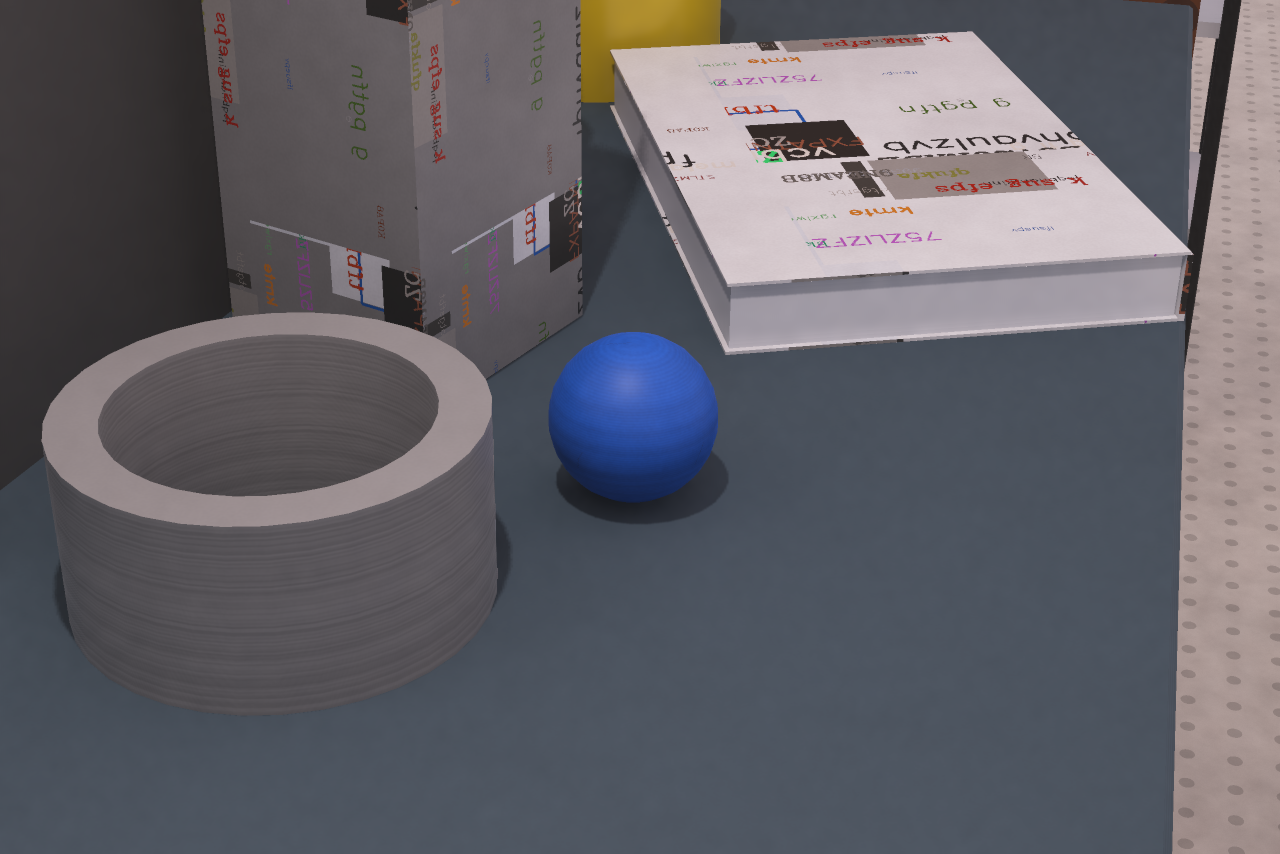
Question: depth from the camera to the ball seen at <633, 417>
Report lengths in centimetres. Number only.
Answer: 49.6

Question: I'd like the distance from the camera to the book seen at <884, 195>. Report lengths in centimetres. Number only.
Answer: 64.1

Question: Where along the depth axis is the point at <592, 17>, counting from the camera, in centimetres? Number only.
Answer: 76.0

